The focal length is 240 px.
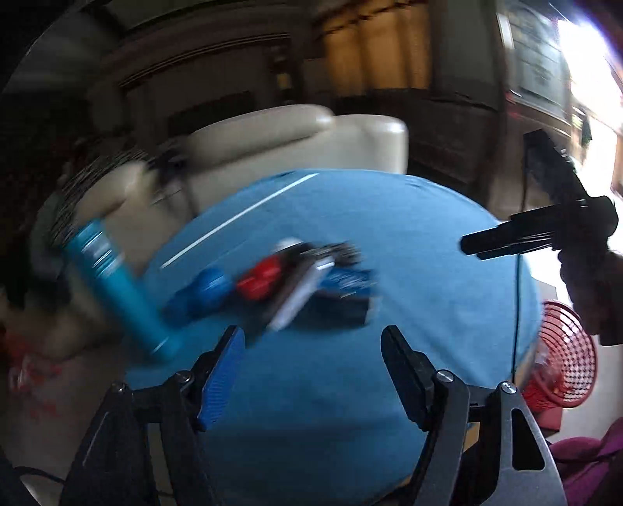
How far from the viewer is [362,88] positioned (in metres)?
3.048

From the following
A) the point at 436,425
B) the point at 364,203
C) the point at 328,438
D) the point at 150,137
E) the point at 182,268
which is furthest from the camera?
the point at 150,137

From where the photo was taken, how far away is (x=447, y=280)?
0.350 metres

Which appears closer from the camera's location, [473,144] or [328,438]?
[328,438]

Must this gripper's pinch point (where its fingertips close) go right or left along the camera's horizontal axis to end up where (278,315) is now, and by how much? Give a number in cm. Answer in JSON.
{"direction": "left", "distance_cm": 4.3}

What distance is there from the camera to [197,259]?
0.500 m

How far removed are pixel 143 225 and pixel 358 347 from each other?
2.674ft

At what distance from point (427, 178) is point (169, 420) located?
8.432 ft

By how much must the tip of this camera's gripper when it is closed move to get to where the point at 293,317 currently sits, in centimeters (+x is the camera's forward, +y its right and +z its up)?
(21.3, -2.5, -3.9)

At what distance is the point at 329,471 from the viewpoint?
17.7 centimetres

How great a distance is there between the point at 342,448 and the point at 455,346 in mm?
190

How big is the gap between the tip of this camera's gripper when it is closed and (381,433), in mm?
176

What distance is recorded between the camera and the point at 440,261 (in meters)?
0.386

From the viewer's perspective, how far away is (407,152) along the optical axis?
2.175 metres

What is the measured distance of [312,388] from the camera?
0.256 metres

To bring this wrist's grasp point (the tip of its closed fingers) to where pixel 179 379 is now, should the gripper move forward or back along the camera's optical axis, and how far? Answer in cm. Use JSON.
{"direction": "back", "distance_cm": 6.0}

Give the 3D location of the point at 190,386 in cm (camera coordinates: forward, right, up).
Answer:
(7.1, -4.3, -4.3)

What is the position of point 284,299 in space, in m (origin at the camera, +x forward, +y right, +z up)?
(0.322, -0.035, -0.045)

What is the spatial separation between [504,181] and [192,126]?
15.398 feet

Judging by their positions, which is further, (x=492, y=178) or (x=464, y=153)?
(x=464, y=153)

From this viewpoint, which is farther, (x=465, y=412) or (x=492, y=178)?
(x=492, y=178)

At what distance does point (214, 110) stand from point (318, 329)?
473.7cm

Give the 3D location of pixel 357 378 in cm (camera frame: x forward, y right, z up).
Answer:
(25.8, 5.5, -13.2)

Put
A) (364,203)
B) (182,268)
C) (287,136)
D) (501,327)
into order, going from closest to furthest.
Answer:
(501,327)
(182,268)
(364,203)
(287,136)

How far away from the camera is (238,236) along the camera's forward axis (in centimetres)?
54.6

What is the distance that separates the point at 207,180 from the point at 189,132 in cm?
404.0

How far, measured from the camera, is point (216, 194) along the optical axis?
0.758m
